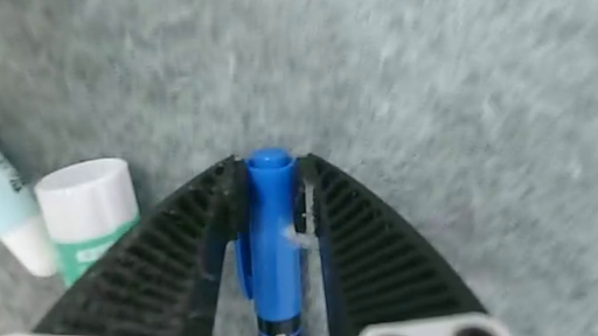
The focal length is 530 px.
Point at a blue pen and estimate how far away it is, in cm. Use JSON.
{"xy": [269, 257], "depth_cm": 12.0}
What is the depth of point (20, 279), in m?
0.138
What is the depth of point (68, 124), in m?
0.128
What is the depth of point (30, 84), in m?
0.125
